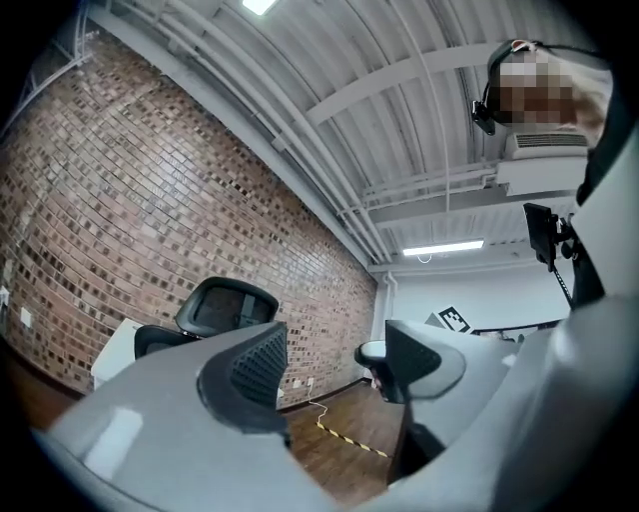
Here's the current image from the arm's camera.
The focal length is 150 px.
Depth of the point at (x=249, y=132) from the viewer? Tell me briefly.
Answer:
Depth: 5.3 feet.
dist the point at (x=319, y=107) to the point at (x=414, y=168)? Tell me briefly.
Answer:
Around 5.1 feet, point to point.
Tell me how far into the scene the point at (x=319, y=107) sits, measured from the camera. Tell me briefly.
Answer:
Somewhere near 4.5 feet.
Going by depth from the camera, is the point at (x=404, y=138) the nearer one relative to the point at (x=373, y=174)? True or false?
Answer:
true
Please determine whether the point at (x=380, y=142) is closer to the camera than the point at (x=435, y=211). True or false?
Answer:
true
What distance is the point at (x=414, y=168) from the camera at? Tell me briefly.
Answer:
6.1 feet from the camera.
